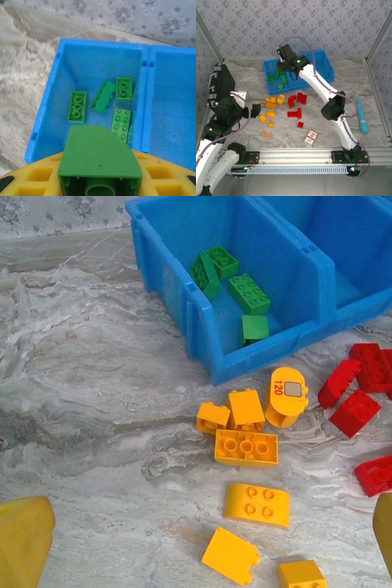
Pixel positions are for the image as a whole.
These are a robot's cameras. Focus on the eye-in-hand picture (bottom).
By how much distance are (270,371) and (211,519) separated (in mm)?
192

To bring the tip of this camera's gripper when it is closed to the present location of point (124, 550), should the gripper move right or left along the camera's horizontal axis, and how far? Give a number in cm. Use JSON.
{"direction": "left", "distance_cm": 7.0}

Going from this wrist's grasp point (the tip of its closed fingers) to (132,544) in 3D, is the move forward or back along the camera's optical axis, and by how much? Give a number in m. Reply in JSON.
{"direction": "forward", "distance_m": 0.204}

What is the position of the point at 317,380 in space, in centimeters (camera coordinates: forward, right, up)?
(39.5, 15.3, 1.5)

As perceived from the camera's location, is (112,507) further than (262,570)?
Yes

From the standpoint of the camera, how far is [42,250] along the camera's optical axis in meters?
0.517

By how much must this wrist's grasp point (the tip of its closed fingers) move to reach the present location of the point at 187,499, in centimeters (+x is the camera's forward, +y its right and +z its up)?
(22.6, -1.3, -7.2)

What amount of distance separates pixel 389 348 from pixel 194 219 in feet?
1.048

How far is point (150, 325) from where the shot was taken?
437 millimetres

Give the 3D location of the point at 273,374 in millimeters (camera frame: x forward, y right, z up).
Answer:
(361, 88, 20)

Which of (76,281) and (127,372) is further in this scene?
(76,281)

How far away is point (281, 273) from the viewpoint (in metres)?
0.394

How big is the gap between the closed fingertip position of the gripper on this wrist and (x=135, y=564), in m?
0.237

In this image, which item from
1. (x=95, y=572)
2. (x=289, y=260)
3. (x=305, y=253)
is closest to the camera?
(x=95, y=572)

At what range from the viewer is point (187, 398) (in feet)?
1.243

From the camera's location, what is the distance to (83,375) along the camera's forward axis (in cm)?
39.3

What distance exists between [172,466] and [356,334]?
310 millimetres

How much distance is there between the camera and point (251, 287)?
446mm

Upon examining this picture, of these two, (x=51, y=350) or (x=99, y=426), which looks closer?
(x=99, y=426)

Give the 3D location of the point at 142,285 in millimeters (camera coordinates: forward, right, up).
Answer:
(479, -79, 158)

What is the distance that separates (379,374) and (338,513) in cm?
17.6

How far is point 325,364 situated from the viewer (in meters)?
0.408

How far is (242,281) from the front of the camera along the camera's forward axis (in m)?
0.453

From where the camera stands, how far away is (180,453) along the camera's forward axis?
34.3cm

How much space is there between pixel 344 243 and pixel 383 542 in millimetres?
496

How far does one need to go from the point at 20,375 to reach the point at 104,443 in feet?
0.470

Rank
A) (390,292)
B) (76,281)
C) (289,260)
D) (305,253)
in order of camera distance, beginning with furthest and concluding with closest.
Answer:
(76,281) → (390,292) → (289,260) → (305,253)
